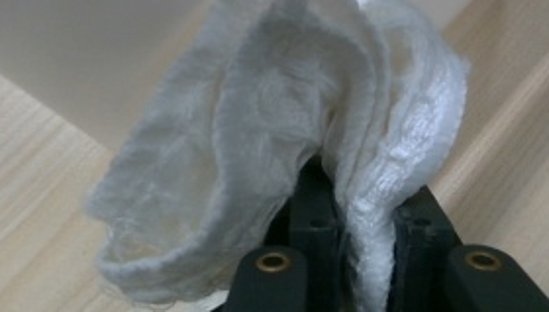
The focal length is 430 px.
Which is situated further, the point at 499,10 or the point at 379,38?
the point at 499,10

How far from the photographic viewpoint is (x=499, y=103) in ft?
0.468

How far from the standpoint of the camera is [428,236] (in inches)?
2.92

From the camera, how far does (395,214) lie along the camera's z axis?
0.272 ft

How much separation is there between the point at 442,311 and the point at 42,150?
16.9 cm

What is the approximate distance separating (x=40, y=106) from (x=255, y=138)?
0.143 meters

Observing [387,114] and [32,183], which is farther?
[32,183]

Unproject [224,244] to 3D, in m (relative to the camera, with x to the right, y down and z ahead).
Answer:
(-0.010, 0.019, 0.092)

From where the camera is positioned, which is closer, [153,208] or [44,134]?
[153,208]

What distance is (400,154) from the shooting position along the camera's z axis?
82 millimetres

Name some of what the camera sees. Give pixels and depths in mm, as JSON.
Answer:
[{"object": "crumpled white cloth", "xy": [295, 75], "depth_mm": 90}]

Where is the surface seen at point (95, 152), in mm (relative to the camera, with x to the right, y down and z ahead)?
(-71, -2, 177)

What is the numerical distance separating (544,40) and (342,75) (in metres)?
0.108

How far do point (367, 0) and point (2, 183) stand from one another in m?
0.164

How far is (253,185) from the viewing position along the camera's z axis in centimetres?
9.1

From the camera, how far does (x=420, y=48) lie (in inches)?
3.29

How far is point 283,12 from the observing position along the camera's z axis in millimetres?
85

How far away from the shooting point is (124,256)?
0.330ft
